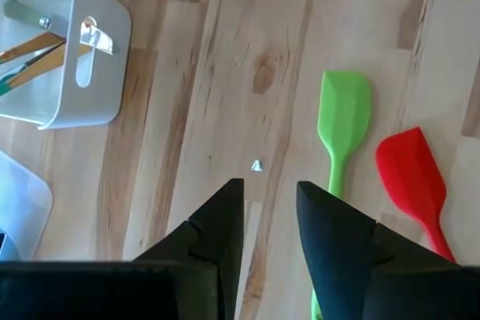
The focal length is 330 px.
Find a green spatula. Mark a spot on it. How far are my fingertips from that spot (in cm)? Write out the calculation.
Where the fingertips would meet: at (267, 198), depth: about 11.0 cm
Green spatula: at (341, 122), depth: about 25.7 cm
Forward = object depth - fingertip depth = 25.7 - 11.0 = 14.7 cm
Right of the fingertips: about 7.2 cm
Down from the fingertips: about -3.4 cm
Total distance = sqrt(forward^2 + right^2 + down^2) = sqrt(14.7^2 + 7.2^2 + (-3.4)^2) = 16.7 cm
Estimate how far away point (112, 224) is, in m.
0.337
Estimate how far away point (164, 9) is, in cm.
31.4
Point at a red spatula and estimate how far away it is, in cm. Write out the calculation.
Pixel: (413, 184)
Edge pixels: (399, 208), (445, 189)
Span in pixels = sqrt((445 - 399)^2 + (208 - 189)^2) = 50 px
Actual span: about 3.5 cm
Distance from the camera = focal length * actual span / span in pixels = 330 * 3.5 / 50 = 23.1 cm
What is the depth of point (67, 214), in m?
0.358
